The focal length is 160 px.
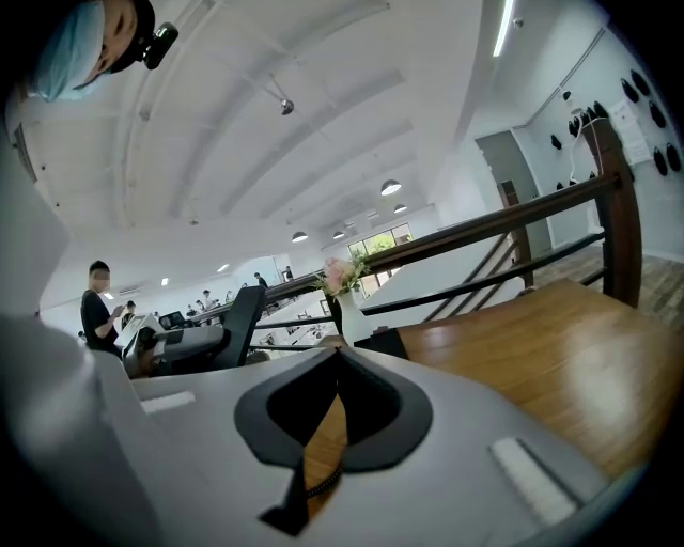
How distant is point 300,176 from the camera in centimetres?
466.9

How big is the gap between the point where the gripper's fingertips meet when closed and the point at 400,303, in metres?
0.83

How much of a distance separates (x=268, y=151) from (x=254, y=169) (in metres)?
0.71

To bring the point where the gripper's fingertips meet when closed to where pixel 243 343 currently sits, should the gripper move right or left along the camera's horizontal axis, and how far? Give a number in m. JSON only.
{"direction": "left", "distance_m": 0.108}

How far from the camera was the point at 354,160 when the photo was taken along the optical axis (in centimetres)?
451.2

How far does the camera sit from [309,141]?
3473mm

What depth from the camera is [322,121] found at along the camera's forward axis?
298.4 centimetres

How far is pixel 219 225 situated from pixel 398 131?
6507mm

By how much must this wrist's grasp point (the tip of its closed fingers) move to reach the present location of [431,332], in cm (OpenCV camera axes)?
(38.7, 20.5, 49.2)

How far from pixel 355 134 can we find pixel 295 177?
225.2cm

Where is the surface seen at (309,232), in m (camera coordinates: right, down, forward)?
(-1.387, -1.752, 7.094)

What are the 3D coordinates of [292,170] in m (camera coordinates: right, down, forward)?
(-1.438, -3.035, 4.293)

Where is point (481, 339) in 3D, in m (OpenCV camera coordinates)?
(0.473, 0.228, 0.414)

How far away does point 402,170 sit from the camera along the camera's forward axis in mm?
5078

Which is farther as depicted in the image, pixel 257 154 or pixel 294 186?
pixel 294 186

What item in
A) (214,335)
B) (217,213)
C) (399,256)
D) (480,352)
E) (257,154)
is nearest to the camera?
(214,335)

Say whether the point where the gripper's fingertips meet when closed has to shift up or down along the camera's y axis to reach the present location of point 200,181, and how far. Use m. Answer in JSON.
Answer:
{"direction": "up", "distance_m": 2.425}

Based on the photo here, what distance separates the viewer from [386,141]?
3915mm

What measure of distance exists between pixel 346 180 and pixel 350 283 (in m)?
5.76

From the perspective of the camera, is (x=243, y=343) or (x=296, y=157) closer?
(x=243, y=343)

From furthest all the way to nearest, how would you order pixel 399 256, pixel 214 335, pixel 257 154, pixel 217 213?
pixel 217 213, pixel 257 154, pixel 399 256, pixel 214 335

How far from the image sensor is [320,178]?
5.00 meters

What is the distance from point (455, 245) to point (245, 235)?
656.5 cm

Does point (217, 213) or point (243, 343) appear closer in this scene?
point (243, 343)

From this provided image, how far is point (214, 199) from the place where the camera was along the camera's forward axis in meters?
3.99

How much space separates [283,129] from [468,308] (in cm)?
489.7

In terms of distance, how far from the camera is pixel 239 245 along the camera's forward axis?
214.39 inches
